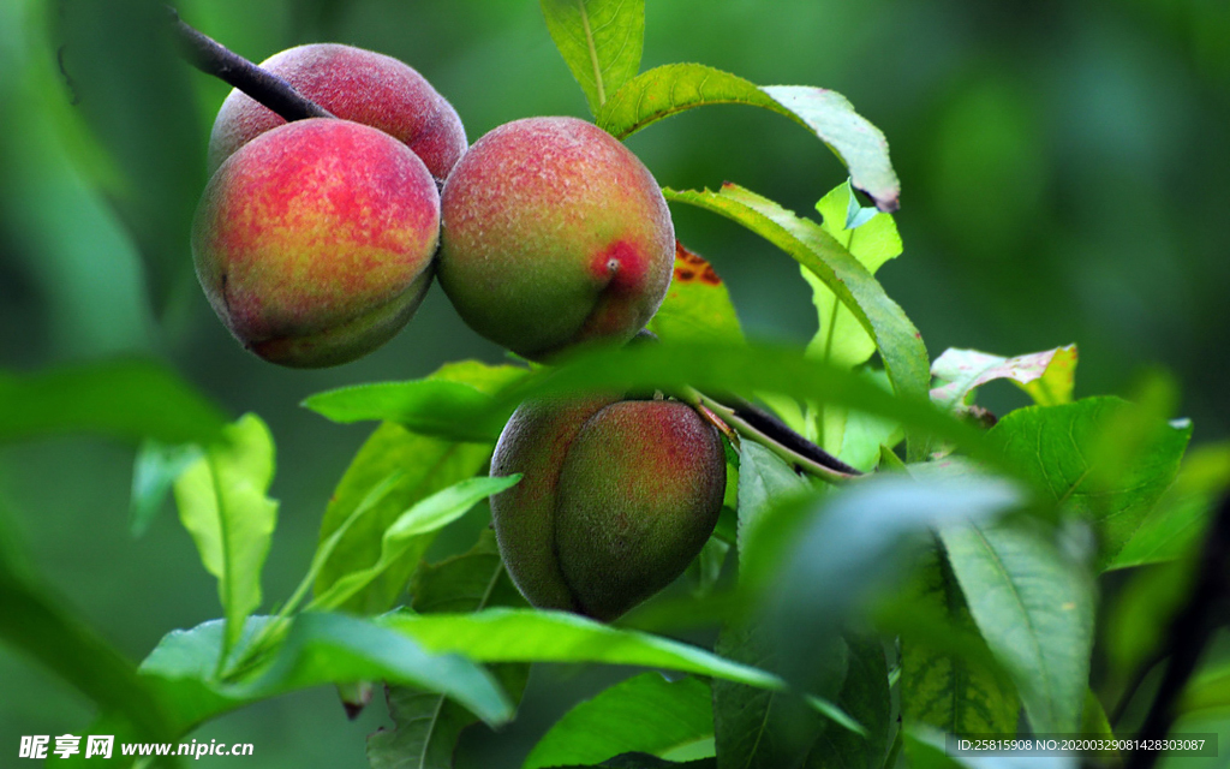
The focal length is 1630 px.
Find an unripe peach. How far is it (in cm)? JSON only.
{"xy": [350, 100], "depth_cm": 38.9}
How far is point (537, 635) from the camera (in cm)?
28.5
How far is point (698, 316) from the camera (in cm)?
44.6
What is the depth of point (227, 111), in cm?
39.0
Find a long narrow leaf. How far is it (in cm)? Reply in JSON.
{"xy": [776, 99], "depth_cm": 36.5}
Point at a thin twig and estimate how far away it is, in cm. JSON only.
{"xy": [781, 447], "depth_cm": 39.5}
